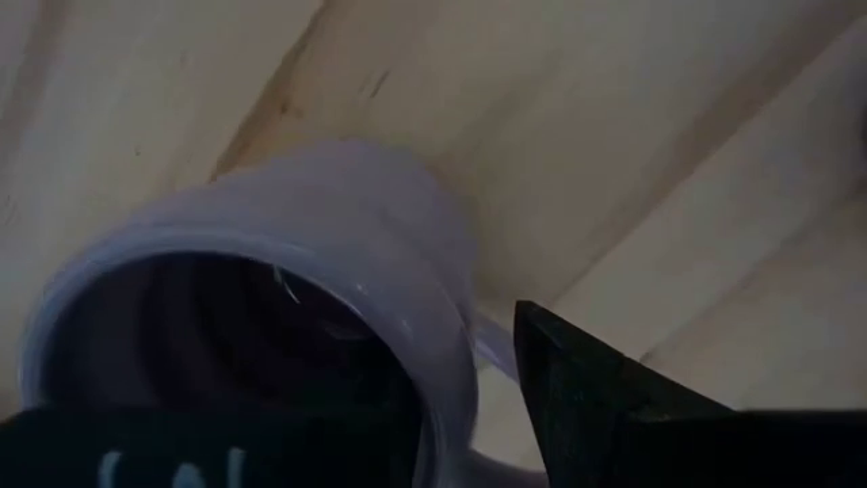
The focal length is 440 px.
How far forward until the jaws are level with the handle at (x=491, y=338), in millimeters? Roughly is fine.
65
What's the distance between the gripper's fingertips and the ribbed lilac coffee mug at (x=339, y=232), in millimeters? Roughly is fine.
46
What is the two-direction offset between the gripper axis and the handle at (x=491, y=338), in millimeters? Roughly is fine.
13 to the right; 43 down
